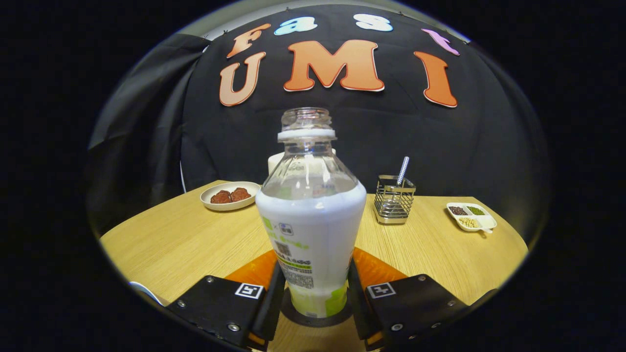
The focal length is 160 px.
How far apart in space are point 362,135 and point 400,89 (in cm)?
22.4

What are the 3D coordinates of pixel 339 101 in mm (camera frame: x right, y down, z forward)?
(69, -285, 433)

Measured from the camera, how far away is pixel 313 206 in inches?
2.70

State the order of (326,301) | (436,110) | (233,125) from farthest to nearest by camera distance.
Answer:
(233,125) → (436,110) → (326,301)

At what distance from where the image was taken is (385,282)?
7.4cm

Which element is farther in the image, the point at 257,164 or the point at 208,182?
the point at 208,182

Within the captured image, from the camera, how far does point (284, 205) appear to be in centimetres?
6.9

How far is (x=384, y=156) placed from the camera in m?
0.46

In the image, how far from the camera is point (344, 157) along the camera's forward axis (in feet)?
1.62

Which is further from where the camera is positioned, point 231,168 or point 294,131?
point 231,168

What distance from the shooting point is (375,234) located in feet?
0.83

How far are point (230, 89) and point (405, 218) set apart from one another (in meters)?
0.83

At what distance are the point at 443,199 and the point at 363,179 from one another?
11.04 inches

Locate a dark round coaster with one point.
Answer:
[294,315]

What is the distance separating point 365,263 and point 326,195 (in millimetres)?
78

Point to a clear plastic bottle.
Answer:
(311, 215)

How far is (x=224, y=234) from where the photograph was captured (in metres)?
0.26

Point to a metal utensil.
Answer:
(393, 197)

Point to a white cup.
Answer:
[273, 164]

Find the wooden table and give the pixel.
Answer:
[181,239]

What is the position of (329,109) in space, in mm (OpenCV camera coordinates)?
(39, -259, 449)

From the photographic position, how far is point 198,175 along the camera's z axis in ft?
2.41
